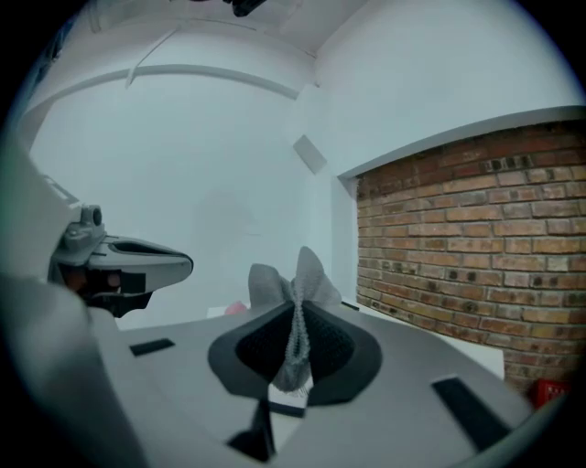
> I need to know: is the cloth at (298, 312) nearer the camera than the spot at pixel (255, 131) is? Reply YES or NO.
YES.
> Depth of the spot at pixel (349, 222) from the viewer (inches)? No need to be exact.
32 inches.
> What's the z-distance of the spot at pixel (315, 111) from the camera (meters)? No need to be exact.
0.73 meters.
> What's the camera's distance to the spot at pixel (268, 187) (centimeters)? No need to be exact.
74 centimeters.
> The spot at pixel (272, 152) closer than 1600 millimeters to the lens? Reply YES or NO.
YES.
